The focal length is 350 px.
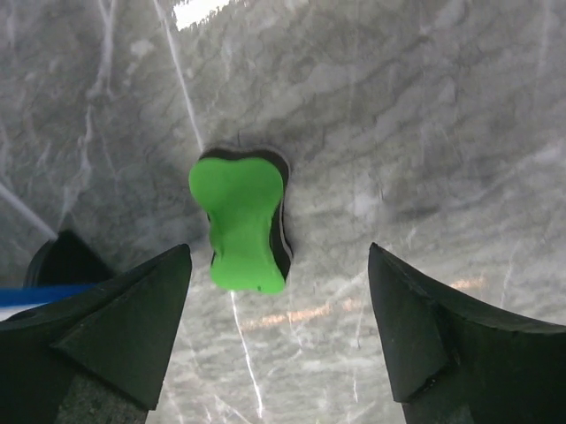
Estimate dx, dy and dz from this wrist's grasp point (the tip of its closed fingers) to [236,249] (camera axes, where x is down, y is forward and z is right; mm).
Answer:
(-1, 3, -18)

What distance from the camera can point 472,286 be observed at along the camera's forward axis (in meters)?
0.177

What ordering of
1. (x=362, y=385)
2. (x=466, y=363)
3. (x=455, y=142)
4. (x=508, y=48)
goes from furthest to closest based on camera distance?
1. (x=362, y=385)
2. (x=455, y=142)
3. (x=508, y=48)
4. (x=466, y=363)

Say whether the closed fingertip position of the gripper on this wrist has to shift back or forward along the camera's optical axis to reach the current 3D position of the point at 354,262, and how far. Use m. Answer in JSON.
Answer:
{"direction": "forward", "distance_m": 0.029}

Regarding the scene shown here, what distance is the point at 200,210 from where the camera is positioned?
0.170 metres

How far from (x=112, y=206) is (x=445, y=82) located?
0.526 feet

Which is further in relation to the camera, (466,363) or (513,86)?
(513,86)

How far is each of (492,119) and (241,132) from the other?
0.313 feet

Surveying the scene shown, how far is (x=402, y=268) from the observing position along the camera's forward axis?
0.374 feet

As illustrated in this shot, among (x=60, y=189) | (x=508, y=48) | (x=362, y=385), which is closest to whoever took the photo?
(x=508, y=48)

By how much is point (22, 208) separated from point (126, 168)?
0.244 feet

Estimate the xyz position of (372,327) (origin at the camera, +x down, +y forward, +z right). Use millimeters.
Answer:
(70, 208, 49)

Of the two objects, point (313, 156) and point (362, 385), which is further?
point (362, 385)

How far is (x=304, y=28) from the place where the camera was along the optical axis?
11.6 centimetres

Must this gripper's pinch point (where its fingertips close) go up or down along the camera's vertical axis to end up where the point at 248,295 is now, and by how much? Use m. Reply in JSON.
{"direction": "down", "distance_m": 0.032}

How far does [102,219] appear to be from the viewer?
7.15 inches

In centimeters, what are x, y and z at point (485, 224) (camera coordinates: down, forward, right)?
(0.7, 15.4, 8.7)

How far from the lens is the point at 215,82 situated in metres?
0.131

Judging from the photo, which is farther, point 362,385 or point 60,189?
point 362,385

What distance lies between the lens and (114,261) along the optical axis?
0.201m

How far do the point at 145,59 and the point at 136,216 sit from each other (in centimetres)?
8.1

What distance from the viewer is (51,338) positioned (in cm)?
6.5

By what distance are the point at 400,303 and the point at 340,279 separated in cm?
8.4

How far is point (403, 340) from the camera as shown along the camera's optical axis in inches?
3.97

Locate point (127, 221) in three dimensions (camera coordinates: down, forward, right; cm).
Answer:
(0.6, 18.0, -8.5)

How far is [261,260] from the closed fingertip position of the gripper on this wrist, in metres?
0.010

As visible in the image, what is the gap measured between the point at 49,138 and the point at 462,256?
0.200 meters
